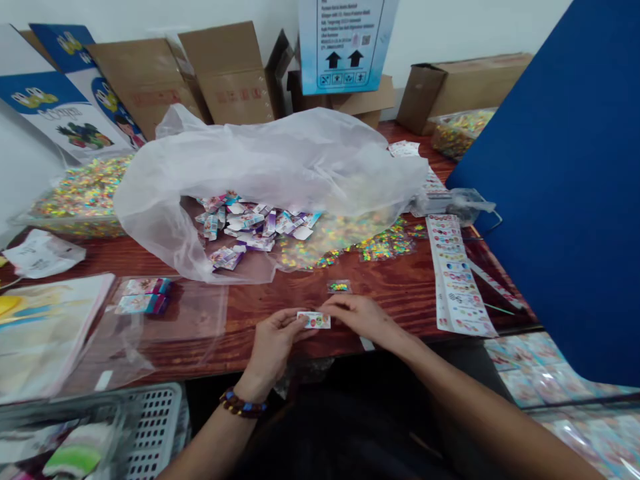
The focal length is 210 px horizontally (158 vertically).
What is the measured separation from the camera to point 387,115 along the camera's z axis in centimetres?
107.2

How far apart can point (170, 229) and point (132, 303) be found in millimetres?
208

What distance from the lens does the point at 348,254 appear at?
1.623ft

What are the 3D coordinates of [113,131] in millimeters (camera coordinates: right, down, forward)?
(-690, -481, 635)

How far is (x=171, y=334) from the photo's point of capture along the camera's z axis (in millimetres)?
367

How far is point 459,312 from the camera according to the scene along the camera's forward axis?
0.398 meters

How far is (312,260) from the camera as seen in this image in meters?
0.473

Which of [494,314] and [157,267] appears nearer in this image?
[494,314]

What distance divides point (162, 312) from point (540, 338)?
735 mm

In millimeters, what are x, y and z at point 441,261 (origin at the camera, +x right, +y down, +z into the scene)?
(255, 62, 471)

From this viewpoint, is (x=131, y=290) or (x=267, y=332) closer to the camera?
(x=267, y=332)

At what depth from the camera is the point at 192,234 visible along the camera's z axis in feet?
1.280

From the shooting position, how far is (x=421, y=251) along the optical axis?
509mm

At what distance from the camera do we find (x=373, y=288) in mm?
440

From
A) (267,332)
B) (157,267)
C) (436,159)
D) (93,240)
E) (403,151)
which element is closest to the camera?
(267,332)

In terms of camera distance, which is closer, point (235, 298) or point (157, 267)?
point (235, 298)

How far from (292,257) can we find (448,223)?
0.401 metres

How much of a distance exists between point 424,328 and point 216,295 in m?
0.404

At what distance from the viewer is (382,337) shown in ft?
0.946

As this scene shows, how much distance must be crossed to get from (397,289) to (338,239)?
7.00 inches

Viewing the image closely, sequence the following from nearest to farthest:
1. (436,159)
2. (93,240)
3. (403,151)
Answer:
1. (93,240)
2. (403,151)
3. (436,159)

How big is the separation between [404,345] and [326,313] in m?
0.123

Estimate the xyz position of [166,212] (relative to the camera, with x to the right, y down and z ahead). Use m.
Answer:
(-0.241, -0.058, 0.308)
